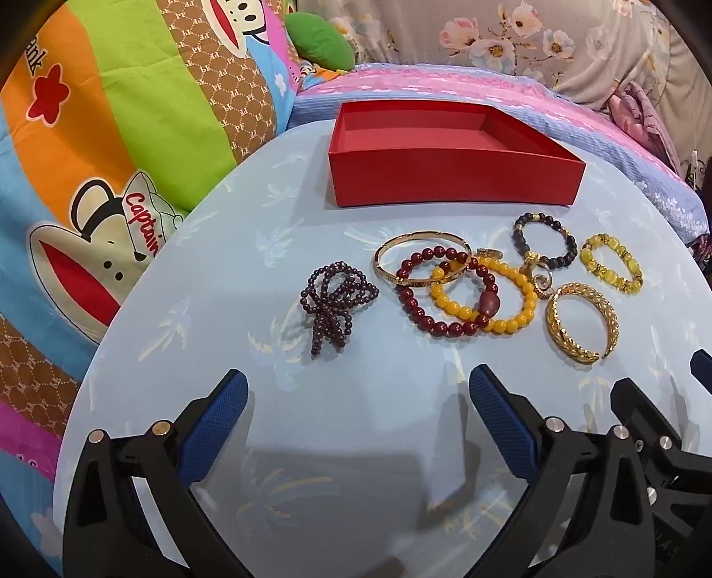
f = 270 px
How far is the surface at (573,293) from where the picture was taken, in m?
Estimated at 0.144 m.
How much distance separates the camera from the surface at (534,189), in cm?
Its depth is about 19.8 cm.
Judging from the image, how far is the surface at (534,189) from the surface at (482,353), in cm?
Approximately 17.1 cm.
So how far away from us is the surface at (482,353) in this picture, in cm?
The depth is 12.8 cm.
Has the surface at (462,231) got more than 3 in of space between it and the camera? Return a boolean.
true
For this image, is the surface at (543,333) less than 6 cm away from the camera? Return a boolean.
false
